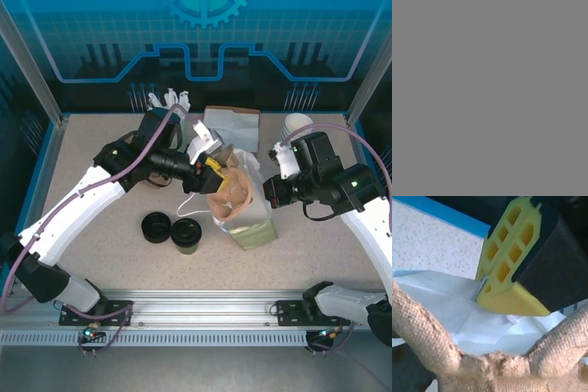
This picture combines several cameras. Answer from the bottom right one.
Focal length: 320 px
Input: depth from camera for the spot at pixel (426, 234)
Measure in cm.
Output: It's 63.0cm away.
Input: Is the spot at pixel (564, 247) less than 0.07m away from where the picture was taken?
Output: no
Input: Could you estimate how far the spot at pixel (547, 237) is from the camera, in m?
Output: 0.148m.
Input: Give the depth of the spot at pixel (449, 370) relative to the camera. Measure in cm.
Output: Depth: 6.4cm.
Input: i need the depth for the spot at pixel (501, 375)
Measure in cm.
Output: Estimated at 6.4cm.
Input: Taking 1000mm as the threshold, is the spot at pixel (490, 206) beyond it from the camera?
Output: no
